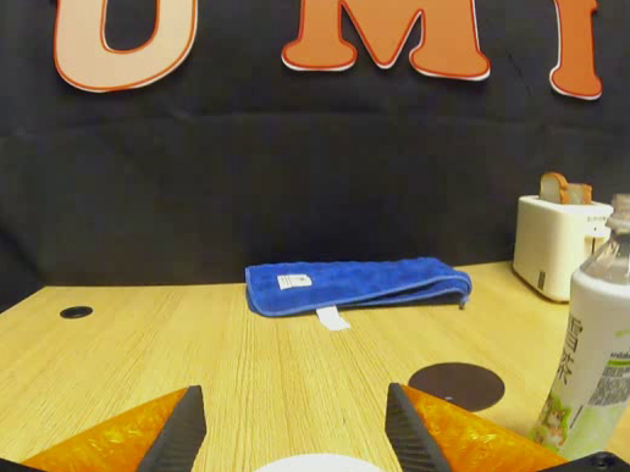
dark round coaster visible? Yes
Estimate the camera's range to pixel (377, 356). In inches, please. 15.5 inches
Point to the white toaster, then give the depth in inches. (557, 242), 18.9 inches
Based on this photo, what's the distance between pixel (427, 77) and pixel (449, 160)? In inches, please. 6.1 inches
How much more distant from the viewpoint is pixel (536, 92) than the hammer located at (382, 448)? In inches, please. Not in this picture
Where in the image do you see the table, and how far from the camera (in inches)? (194, 357), 15.5 inches
